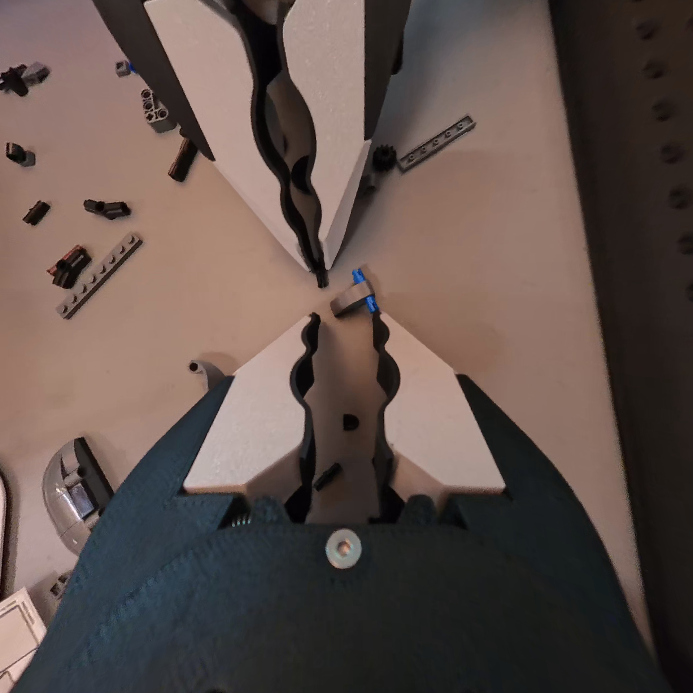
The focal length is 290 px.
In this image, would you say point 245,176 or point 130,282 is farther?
point 130,282

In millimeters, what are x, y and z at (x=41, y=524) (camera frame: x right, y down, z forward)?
(-169, 99, 162)

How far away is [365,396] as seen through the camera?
154 mm

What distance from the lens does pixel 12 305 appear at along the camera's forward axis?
17.8 cm

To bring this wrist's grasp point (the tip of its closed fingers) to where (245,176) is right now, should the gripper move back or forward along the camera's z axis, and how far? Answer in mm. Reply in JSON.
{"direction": "back", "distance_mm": 35}

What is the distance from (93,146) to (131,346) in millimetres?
134

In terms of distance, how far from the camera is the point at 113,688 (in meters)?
0.036

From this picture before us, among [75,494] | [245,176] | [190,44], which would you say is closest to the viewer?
[190,44]

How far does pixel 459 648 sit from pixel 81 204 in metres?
0.265

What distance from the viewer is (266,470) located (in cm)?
6.5

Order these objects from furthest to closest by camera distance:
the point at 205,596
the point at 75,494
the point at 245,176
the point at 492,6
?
the point at 492,6 → the point at 75,494 → the point at 245,176 → the point at 205,596

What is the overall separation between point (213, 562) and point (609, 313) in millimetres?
187

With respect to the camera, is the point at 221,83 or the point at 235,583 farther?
the point at 221,83

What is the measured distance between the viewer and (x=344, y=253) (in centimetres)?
16.4

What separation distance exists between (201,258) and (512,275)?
0.175 metres

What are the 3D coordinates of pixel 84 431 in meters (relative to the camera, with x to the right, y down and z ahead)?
(-0.149, 0.048, 0.166)

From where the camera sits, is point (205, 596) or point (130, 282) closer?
point (205, 596)

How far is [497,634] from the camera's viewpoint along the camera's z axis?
0.040 metres

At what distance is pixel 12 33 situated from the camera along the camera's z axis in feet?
0.659

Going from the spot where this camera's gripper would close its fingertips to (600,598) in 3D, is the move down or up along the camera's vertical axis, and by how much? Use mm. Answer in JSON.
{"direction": "down", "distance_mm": 56}

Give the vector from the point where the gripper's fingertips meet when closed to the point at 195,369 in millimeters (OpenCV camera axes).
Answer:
(-83, 28, 8)

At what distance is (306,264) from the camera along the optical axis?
0.498 feet

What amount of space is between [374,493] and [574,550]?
107 millimetres

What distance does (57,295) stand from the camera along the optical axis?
17.6 centimetres

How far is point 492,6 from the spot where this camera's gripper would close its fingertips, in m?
0.205

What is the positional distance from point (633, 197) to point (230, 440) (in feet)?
0.653

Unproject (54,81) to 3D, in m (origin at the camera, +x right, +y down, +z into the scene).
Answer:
(-0.194, -0.177, 0.194)
